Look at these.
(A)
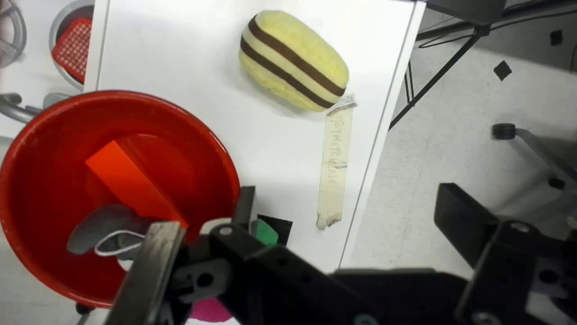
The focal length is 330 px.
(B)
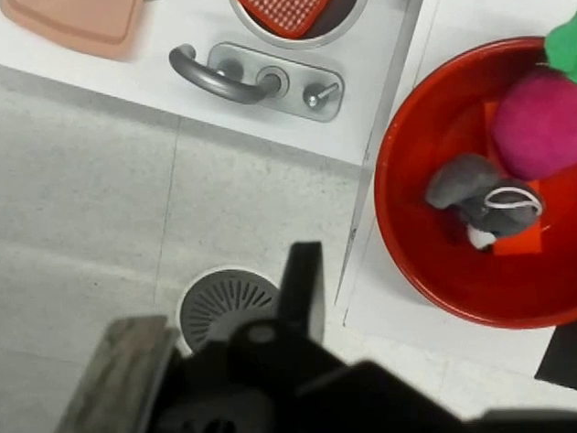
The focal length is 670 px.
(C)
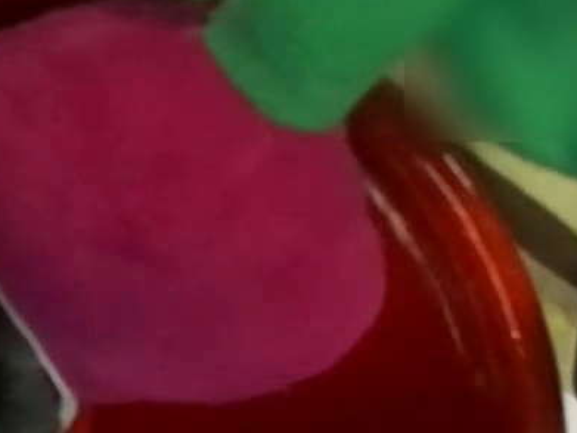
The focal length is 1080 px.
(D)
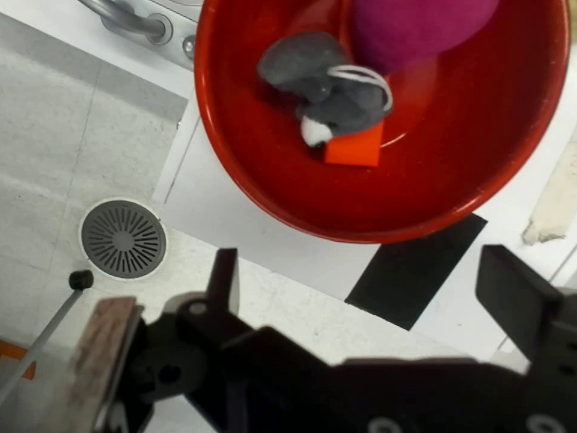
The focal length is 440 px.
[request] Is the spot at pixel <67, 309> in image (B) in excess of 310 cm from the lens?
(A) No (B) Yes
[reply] A
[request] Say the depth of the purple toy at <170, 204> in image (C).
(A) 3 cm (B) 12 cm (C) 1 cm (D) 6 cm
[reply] B
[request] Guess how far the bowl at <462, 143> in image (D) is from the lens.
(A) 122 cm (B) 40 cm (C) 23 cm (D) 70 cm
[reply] C
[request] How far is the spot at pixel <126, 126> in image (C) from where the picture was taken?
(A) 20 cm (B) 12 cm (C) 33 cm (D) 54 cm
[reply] B
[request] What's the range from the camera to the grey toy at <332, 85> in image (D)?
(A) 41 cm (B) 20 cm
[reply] B
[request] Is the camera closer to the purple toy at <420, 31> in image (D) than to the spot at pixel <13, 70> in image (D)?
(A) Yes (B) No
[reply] A
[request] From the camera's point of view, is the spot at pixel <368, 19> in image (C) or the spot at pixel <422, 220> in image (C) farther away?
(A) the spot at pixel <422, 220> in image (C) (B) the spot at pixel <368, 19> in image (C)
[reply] A
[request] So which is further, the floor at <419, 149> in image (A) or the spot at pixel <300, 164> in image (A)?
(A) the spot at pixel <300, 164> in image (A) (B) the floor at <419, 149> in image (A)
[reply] B
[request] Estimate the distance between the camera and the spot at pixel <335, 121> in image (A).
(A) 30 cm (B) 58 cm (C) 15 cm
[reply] A
